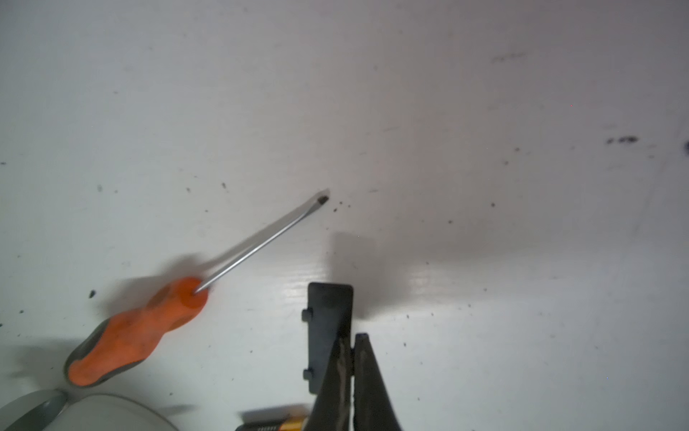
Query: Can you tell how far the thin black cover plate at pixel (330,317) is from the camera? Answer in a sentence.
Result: Measured from the camera, the thin black cover plate at pixel (330,317) is 106mm away.
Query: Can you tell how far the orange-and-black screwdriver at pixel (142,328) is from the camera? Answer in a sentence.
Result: Measured from the camera, the orange-and-black screwdriver at pixel (142,328) is 110mm away.
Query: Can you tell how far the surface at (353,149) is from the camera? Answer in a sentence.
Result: Measured from the camera, the surface at (353,149) is 85mm away.
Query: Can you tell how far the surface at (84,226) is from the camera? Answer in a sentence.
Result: Measured from the camera, the surface at (84,226) is 116mm away.
